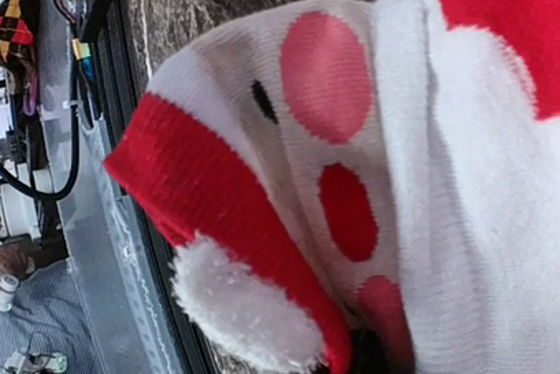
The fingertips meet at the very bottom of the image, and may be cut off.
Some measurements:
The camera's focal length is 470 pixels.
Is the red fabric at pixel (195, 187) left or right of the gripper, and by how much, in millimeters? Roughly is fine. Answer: 21 to the left
